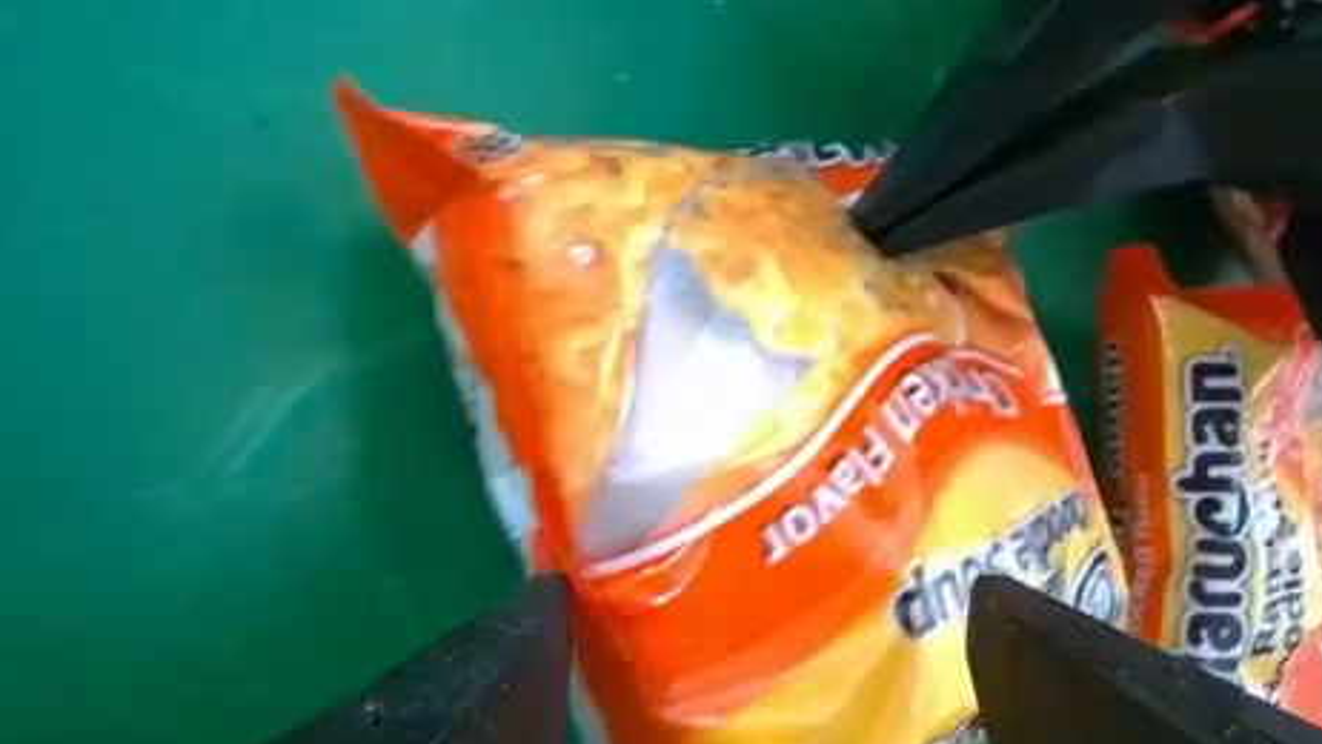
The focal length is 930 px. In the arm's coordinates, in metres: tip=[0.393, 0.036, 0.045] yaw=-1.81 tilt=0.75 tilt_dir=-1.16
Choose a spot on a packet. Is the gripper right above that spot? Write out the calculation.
Packet: at (739, 473)
Spot straight below the gripper: (737, 609)
Offset right in the image: about 0.003 m
Offset up in the image: about 0.017 m
Image right, in the arm's axes = (cos(yaw), sin(yaw)) = (cos(-1.81), sin(-1.81)) = (-0.237, -0.972)
Image up, in the arm's axes = (-sin(yaw), cos(yaw)) = (0.972, -0.237)
Move = offset right * image right + offset up * image up = 0.003 * (-0.237, -0.972) + 0.017 * (0.972, -0.237) = (0.016, -0.007) m
Goal = tip + move = (0.393, 0.036) + (0.016, -0.007) = (0.409, 0.029) m
Distance to move = sqrt(0.016^2 + (-0.007)^2) = 0.017 m
Lined up (within 0.02 m)? 0.017 < 0.02, so yes
